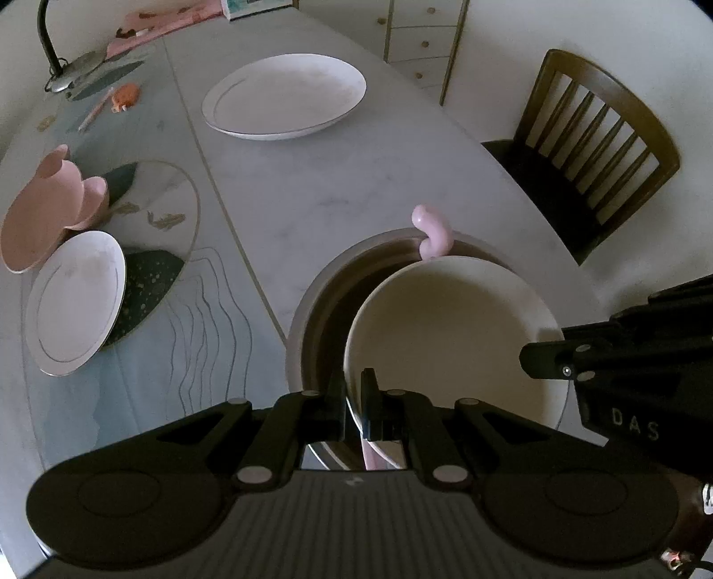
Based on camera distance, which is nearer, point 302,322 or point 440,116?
point 302,322

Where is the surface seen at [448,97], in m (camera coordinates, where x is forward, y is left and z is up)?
(1.130, -0.391, 0.809)

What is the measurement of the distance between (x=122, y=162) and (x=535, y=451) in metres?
0.491

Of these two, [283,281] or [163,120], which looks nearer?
[283,281]

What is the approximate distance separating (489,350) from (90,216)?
38.5 cm

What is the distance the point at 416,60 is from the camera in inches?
36.21

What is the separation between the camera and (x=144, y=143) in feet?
1.152

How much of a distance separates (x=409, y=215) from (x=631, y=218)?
0.822 m

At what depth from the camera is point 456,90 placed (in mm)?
1074

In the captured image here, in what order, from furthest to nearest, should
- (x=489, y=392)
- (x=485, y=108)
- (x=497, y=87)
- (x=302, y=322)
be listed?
1. (x=485, y=108)
2. (x=497, y=87)
3. (x=302, y=322)
4. (x=489, y=392)

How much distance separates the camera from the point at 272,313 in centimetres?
26.4

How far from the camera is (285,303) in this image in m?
0.268

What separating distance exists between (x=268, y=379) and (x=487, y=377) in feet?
0.515

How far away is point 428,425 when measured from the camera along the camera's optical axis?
0.081 m

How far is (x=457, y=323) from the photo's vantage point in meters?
0.180

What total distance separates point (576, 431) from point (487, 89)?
45.27 inches

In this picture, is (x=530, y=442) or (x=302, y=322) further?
(x=302, y=322)

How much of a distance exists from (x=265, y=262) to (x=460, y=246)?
0.163m

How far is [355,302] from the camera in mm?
235

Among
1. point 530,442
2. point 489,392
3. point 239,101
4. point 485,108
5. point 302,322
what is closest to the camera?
point 530,442

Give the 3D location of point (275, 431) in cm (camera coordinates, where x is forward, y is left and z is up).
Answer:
(7.7, 1.9, -3.4)

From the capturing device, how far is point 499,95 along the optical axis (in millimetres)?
911

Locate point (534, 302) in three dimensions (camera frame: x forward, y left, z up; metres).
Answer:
(0.160, -0.098, -0.002)
